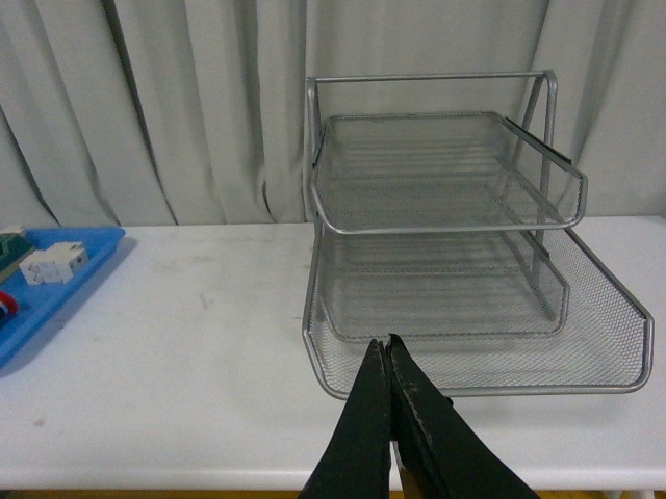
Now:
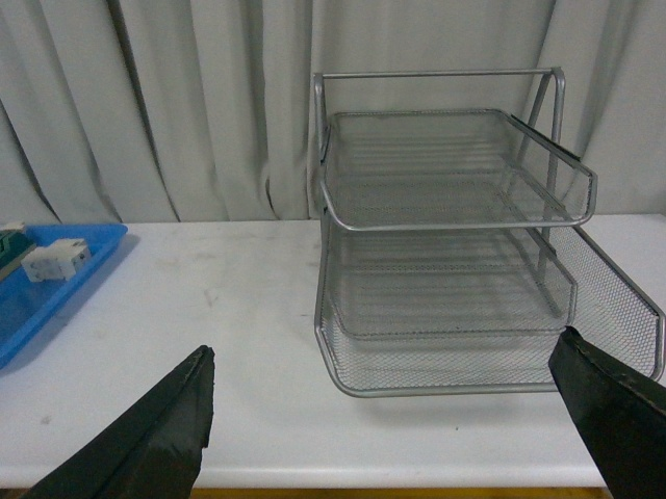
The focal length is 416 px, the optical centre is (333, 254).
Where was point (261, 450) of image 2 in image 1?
[252, 452]
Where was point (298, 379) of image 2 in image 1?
[290, 382]
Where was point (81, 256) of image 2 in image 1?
[79, 259]
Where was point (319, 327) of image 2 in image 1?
[307, 330]
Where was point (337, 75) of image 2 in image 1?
[331, 79]
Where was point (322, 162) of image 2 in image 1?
[314, 166]
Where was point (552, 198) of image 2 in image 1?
[545, 200]
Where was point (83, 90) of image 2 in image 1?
[81, 95]
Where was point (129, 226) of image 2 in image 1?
[127, 229]
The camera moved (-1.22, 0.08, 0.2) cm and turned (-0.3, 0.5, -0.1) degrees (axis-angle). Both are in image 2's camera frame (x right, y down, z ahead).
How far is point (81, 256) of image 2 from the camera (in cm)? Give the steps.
Same point in image 1: (79, 259)
Lens distortion: small
With the camera's turn undone = (79, 259) rotated by (0.3, -0.5, 0.1) degrees = (74, 256)
Parallax in x = 74 - 81 = -7 px, too small to triangulate
Estimated depth ≈ 59.2 cm
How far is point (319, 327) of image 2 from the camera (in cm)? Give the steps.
Same point in image 1: (307, 330)
Lens distortion: small
With the camera's turn undone = (307, 330) rotated by (0.3, -0.5, 0.1) degrees = (303, 328)
Parallax in x = 303 - 319 = -16 px
Pixels from centre = 303 - 333 = -30 px
Depth = (focal length · move right - pixels from centre · move ahead) / parallax = (416 · (-1.22) - (-30) · 0.2) / (-16) = (-507.52 - (-6)) / (-16) = -501.52 / (-16) = 31.3 cm
